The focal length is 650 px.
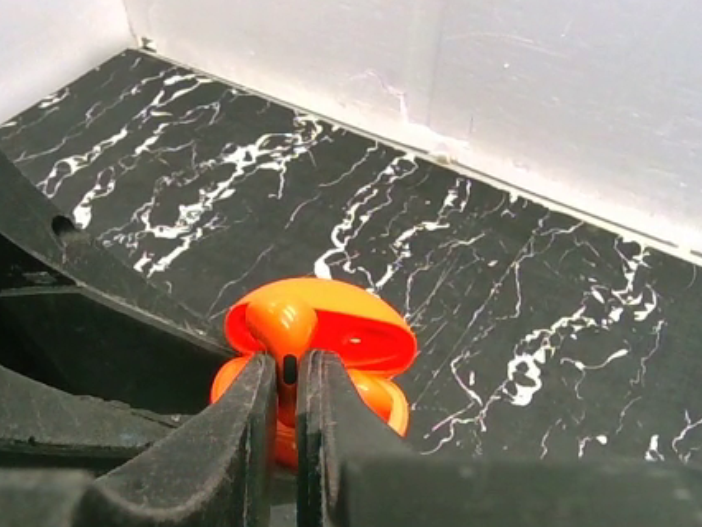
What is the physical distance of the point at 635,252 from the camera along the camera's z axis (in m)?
0.537

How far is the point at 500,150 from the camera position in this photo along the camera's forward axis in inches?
24.00

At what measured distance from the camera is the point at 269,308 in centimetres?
14.3

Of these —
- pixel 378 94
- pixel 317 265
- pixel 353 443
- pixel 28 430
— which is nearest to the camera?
pixel 353 443

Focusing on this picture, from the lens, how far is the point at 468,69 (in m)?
0.580

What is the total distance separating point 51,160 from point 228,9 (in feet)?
0.792

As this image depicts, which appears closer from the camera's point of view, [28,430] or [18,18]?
[28,430]

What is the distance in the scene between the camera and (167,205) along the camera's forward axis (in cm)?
56.9

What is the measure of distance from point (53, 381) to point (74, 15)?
2.158ft

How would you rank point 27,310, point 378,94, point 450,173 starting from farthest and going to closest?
point 378,94 → point 450,173 → point 27,310

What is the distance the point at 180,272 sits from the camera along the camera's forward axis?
20.19 inches

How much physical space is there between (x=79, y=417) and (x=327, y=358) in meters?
0.055

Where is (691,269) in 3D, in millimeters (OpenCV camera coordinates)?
(271, 5, 524)

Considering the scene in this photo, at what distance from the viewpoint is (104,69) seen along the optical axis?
725mm

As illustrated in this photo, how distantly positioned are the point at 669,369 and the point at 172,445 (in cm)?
44.8

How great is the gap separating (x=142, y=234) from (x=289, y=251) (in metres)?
0.127

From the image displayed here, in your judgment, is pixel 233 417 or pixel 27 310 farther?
pixel 27 310

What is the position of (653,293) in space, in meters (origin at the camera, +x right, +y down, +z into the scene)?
(0.232, 0.024, 0.506)

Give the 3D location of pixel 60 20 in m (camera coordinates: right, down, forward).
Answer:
(-0.317, -0.264, 0.699)

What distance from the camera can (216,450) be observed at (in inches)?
3.32

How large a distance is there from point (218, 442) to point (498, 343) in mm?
404

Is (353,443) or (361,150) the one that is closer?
(353,443)

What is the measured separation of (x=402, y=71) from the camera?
0.617 metres
